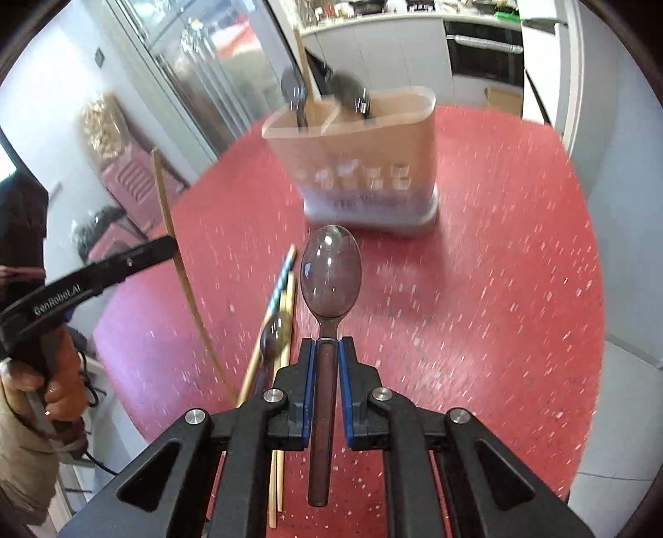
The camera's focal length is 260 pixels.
Prompt: So how far away from us is the holder near (x=364, y=166) in this picture? In inches, please.
Response: 8.1 inches

Prompt: In terms of depth, which comes first from the camera: the spot at pixel (x=509, y=345) or the dark spoon near (x=330, y=273)?
Response: the dark spoon near (x=330, y=273)

Prompt: Work out how far the spot at pixel (x=265, y=375) is from the camera's viewpoint. In inches, please.
Response: 8.9 inches

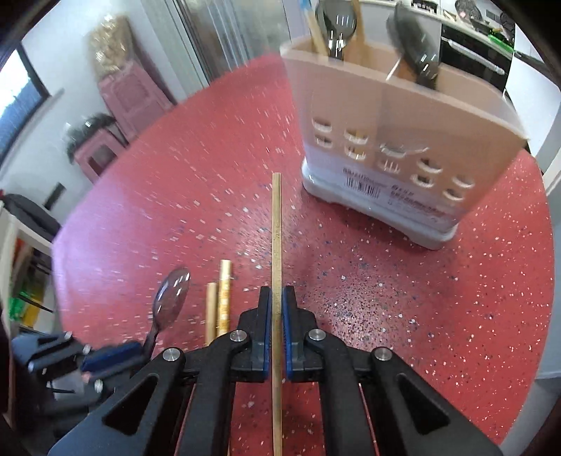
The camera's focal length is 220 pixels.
Prompt: So how far away from us is the spoon near (x=172, y=294) in this picture? In inches, please.
Response: 5.3 inches

Prompt: In terms of depth, which comes first from the camera: the beige utensil holder near (x=403, y=140) or the spot at pixel (x=307, y=268)?
Response: the beige utensil holder near (x=403, y=140)

Prompt: Work out how far the spot at pixel (x=262, y=249) is from the camera's viewpoint. In inches, please.
Response: 7.3 inches

